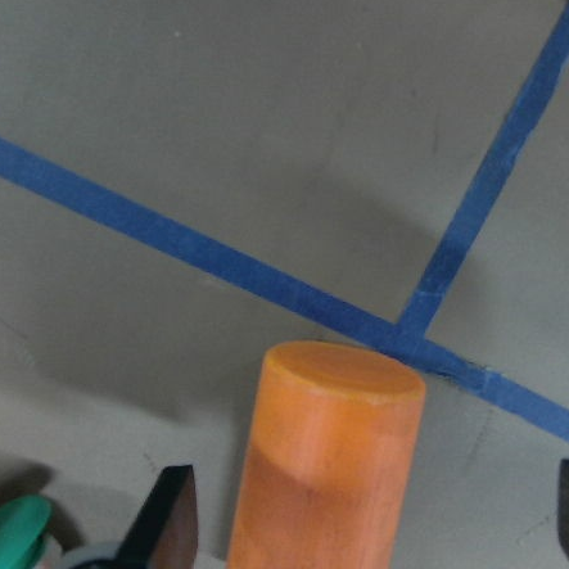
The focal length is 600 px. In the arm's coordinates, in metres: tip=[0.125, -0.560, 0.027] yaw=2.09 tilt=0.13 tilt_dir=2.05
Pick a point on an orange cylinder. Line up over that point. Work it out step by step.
Orange cylinder: pixel (338, 411)
Where the gripper would land: (372, 476)
Gap right in the image ≈ -0.010 m
Gap up in the image ≈ 0.022 m
Image right, in the arm's axes = (cos(yaw), sin(yaw)) = (cos(2.09), sin(2.09)) = (-0.496, 0.868)
Image up, in the arm's axes = (-sin(yaw), cos(yaw)) = (-0.868, -0.496)
Move = gap right * image right + gap up * image up = -0.010 * (-0.496, 0.868) + 0.022 * (-0.868, -0.496) = (-0.014, -0.020) m
Target = tip + move = (0.125, -0.560) + (-0.014, -0.020) = (0.111, -0.580) m
Distance to move = sqrt((-0.014)^2 + (-0.020)^2) = 0.024 m
Already lined up (within 0.02 m)? 0.024 >= 0.02, so no
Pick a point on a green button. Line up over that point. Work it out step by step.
Green button: pixel (7, 540)
Where the gripper would land: (372, 476)
Gap right in the image ≈ -0.097 m
Gap up in the image ≈ -0.013 m
Image right, in the arm's axes = (cos(yaw), sin(yaw)) = (cos(2.09), sin(2.09)) = (-0.496, 0.868)
Image up, in the arm's axes = (-sin(yaw), cos(yaw)) = (-0.868, -0.496)
Move = gap right * image right + gap up * image up = -0.097 * (-0.496, 0.868) + (-0.013) * (-0.868, -0.496) = (0.059, -0.078) m
Target = tip + move = (0.125, -0.560) + (0.059, -0.078) = (0.184, -0.638) m
Distance to move = sqrt(0.059^2 + (-0.078)^2) = 0.098 m
Already lined up (within 0.02 m)? 0.098 >= 0.02, so no
